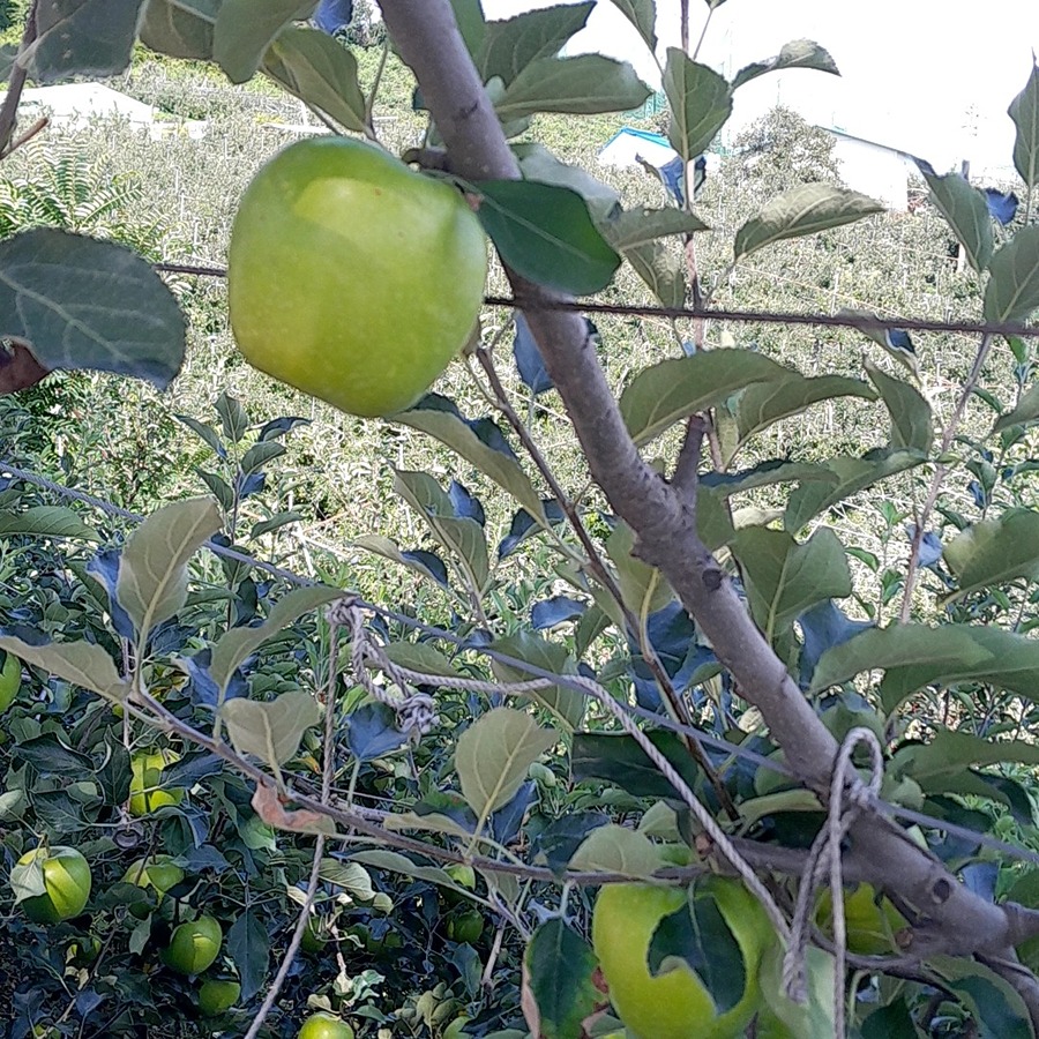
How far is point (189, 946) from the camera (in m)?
1.118
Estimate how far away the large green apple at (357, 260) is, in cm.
35.6
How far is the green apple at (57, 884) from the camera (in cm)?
103.5
